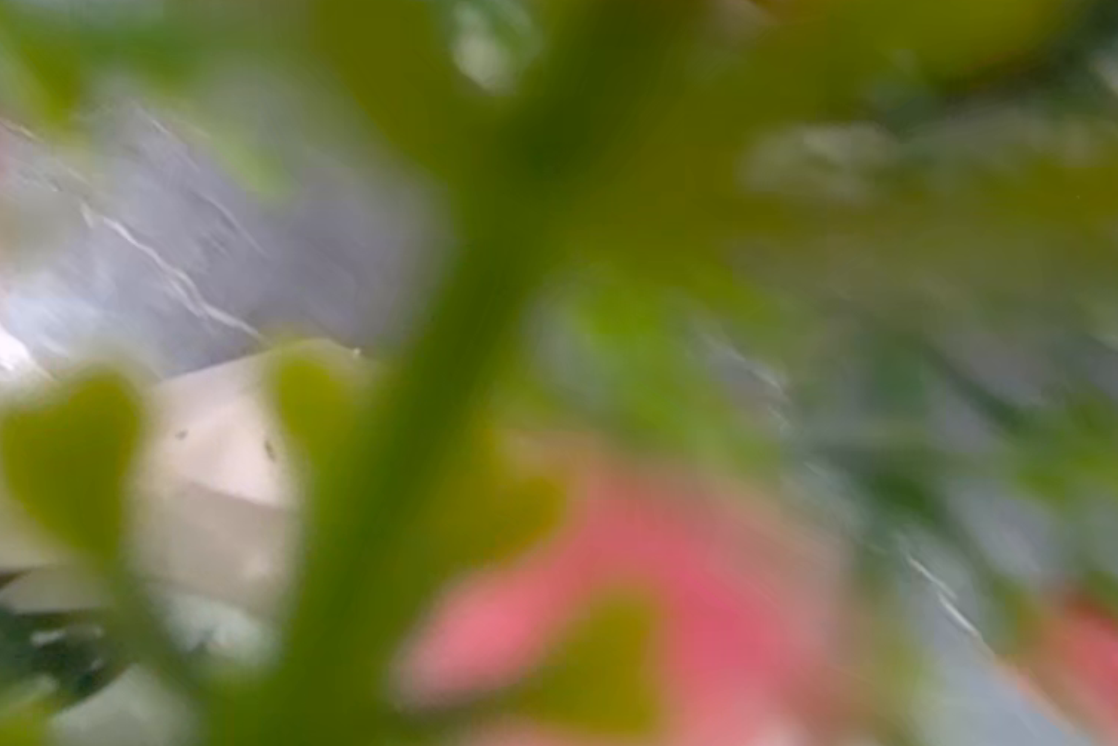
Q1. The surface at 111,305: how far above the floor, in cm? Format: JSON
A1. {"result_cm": 0.0}

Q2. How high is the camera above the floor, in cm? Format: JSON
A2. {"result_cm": 15.7}

